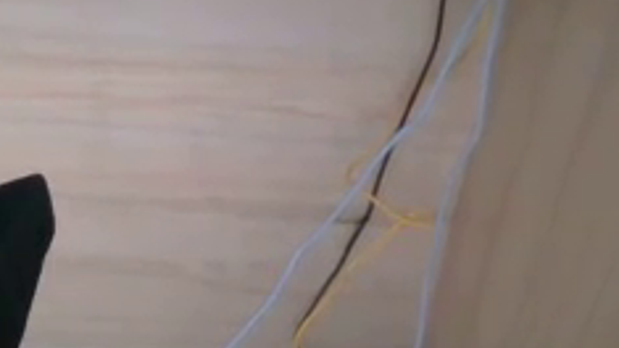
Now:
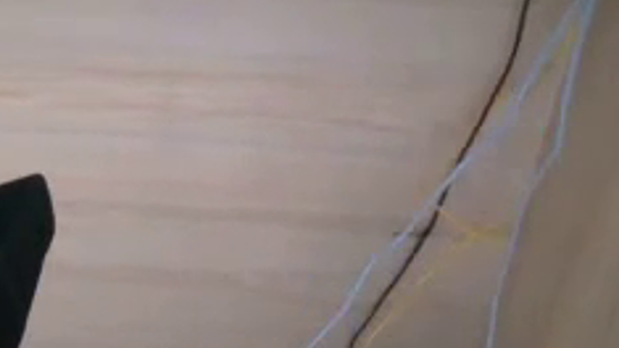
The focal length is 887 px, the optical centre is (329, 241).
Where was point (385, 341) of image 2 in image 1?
[322, 330]
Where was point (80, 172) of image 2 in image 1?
[18, 161]
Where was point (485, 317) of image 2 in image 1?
[429, 306]
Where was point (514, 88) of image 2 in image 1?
[440, 74]
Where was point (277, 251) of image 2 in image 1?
[217, 239]
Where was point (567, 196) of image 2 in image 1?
[491, 181]
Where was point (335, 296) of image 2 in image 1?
[278, 284]
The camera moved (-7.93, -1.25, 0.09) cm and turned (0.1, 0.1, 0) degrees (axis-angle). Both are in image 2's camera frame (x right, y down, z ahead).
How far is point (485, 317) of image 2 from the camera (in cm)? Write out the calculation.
Same point in image 1: (429, 306)
Lens distortion: small
Without the rotation = (429, 306) rotated by (-0.1, -0.1, 0) degrees = (427, 308)
Parallax in x = 427 - 485 = -58 px
Pixels from centre = 427 - 329 = 98 px
Depth = (focal length * move right - pixels from centre * move ahead) / parallax = (887 * (-7.93) - 98 * 0.09) / (-58) = (-7033.91 - 8.82) / (-58) = -7042.73 / (-58) = 121.4 cm
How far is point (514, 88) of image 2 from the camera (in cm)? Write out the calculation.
Same point in image 1: (440, 74)
Lens distortion: small
Without the rotation = (440, 74) rotated by (-0.1, -0.1, 0) degrees = (438, 76)
Parallax in x = 438 - 514 = -76 px
Pixels from centre = 438 - 329 = 109 px
Depth = (focal length * move right - pixels from centre * move ahead) / parallax = (887 * (-7.93) - 109 * 0.09) / (-76) = (-7033.91 - 9.81) / (-76) = -7043.72 / (-76) = 92.7 cm
